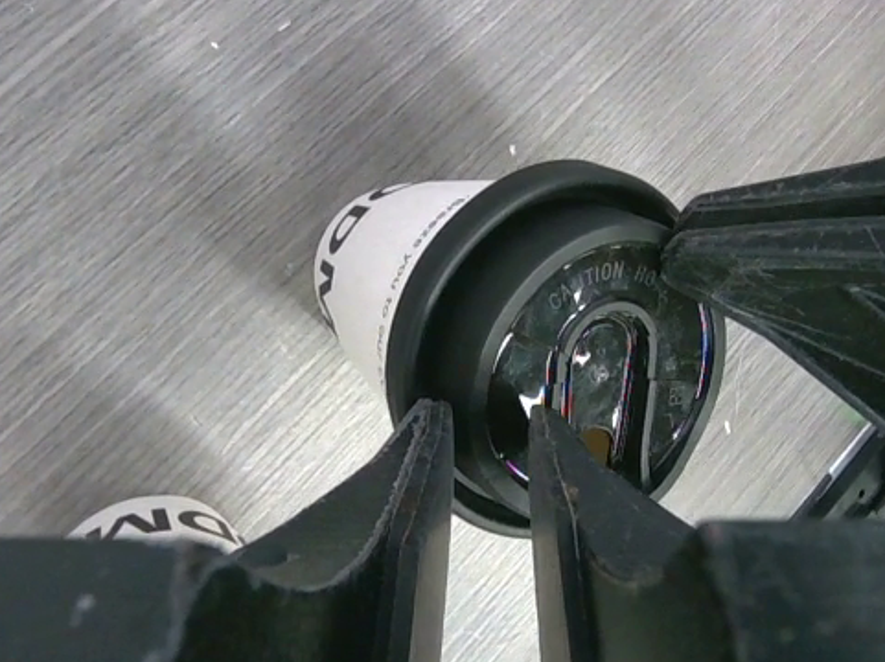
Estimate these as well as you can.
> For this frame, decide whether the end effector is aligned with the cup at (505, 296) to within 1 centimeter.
no
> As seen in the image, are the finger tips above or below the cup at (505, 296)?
below
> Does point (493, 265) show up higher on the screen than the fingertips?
yes
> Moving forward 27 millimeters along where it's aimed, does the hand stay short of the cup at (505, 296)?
no
